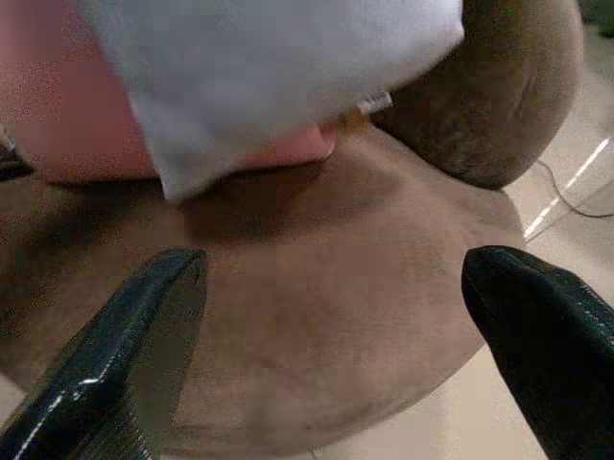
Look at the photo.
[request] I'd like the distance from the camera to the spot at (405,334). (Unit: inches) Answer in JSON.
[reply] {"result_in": 15}
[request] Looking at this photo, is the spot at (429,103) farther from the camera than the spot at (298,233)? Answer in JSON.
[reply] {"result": true}
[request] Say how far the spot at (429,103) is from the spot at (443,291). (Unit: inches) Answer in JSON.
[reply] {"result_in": 11}
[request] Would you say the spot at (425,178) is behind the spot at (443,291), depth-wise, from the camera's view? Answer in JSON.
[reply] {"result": true}
